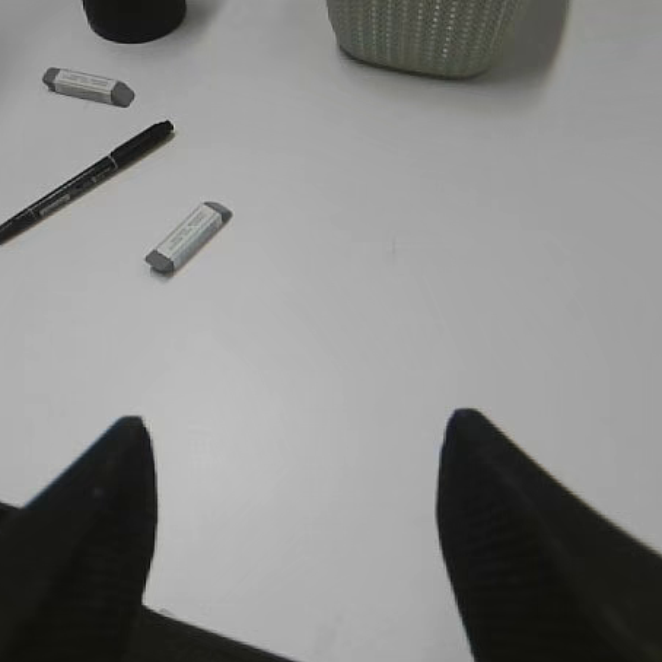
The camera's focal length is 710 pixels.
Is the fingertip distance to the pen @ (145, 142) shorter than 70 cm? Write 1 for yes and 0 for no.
1
